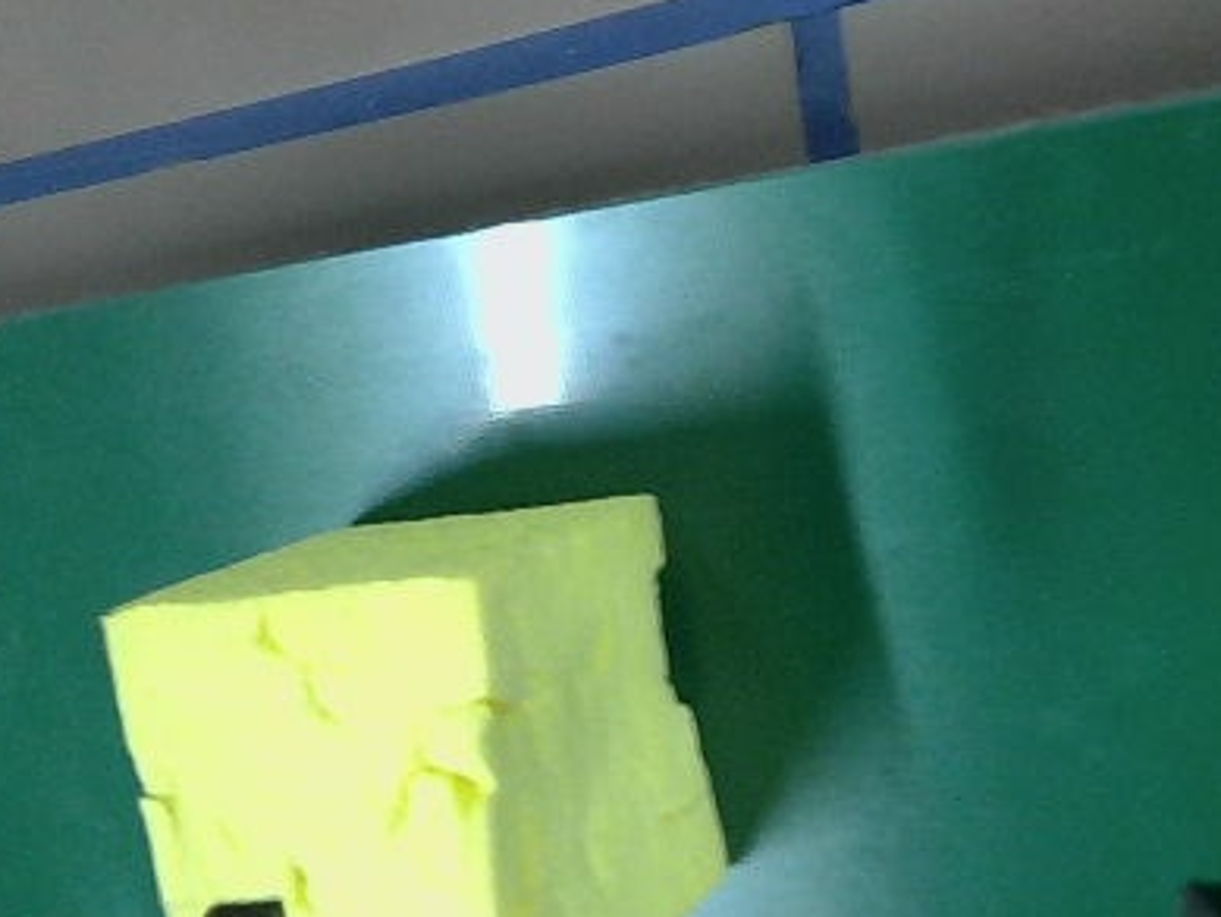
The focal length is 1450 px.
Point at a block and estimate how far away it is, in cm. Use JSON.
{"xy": [415, 730], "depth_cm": 18.1}
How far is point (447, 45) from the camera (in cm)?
30.9
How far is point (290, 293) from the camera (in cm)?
24.6
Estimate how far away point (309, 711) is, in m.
0.187
